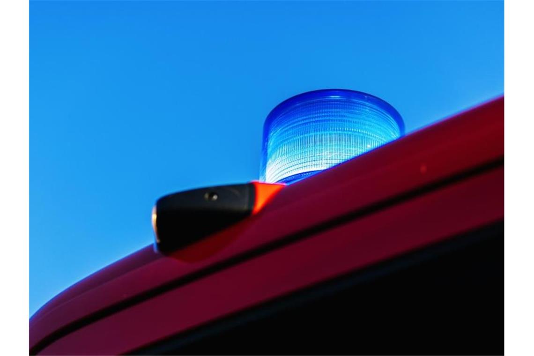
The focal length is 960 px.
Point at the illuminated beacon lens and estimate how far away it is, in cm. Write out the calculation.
Position in the image: (324, 132)
Opposite edges: (262, 152), (396, 110)
Apparent size = sqrt((396 - 262)^2 + (152 - 110)^2) = 140 px
Physical size: about 14.5 cm
Depth = focal length * physical size / apparent size = 960 * 14.5 / 140 = 99.4 cm
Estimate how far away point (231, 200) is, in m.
0.739
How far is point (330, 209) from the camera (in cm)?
69.0
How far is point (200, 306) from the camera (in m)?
0.718
